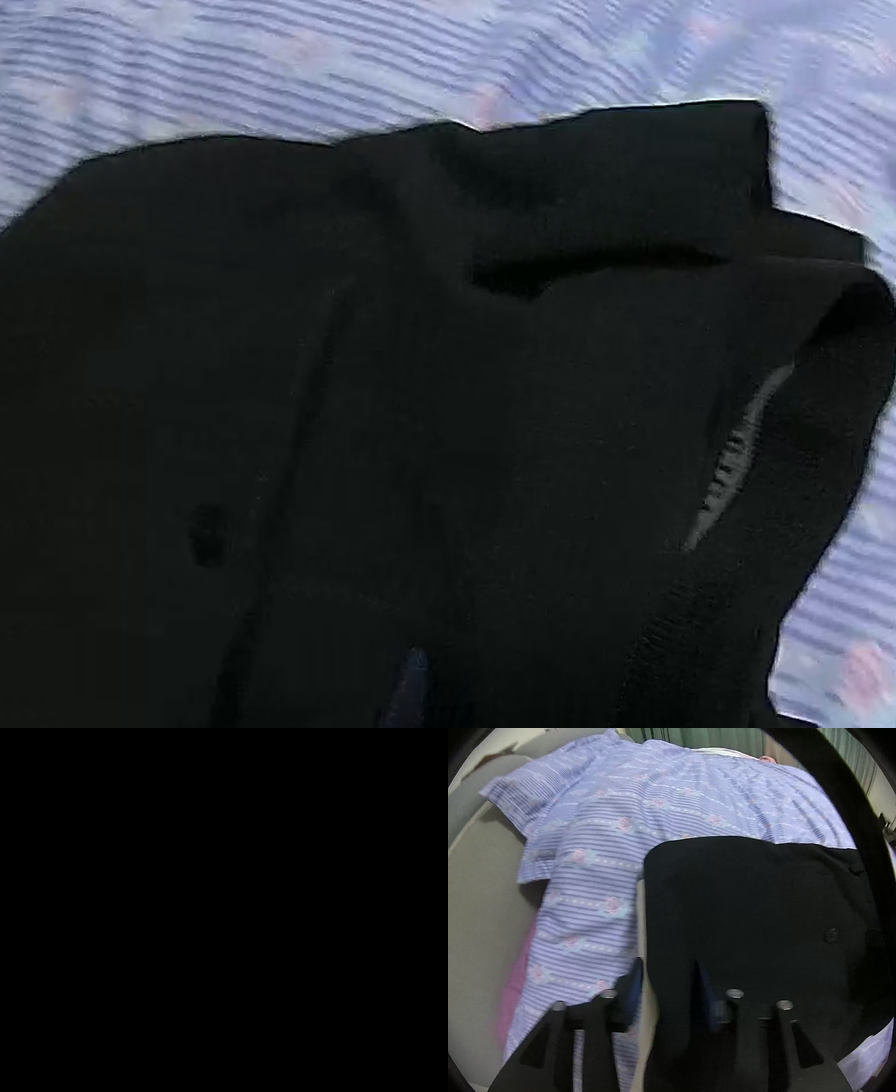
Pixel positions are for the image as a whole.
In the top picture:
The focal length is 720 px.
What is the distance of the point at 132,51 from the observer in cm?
29.1

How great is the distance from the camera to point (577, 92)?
265mm

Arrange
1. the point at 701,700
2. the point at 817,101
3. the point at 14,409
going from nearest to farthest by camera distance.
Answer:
1. the point at 701,700
2. the point at 14,409
3. the point at 817,101

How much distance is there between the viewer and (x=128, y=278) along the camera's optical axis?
0.21 meters

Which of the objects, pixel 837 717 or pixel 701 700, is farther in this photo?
pixel 837 717

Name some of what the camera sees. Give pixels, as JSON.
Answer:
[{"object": "pants", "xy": [440, 363]}]

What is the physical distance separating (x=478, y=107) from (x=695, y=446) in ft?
0.61

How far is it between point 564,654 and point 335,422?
85 mm

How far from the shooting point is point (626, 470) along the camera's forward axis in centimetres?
13.0

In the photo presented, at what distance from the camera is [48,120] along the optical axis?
11.22 inches

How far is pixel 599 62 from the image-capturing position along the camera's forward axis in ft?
0.88

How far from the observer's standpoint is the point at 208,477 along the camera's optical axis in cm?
17.8

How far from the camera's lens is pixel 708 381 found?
0.13 meters

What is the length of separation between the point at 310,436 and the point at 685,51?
21.4 cm

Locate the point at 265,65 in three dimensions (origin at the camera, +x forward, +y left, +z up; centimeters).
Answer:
(28.6, 8.2, 12.9)

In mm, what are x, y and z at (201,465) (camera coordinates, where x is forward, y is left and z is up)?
(180, 65, -25)

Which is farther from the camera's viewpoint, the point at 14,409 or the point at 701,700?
the point at 14,409

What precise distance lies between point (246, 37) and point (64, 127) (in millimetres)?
92
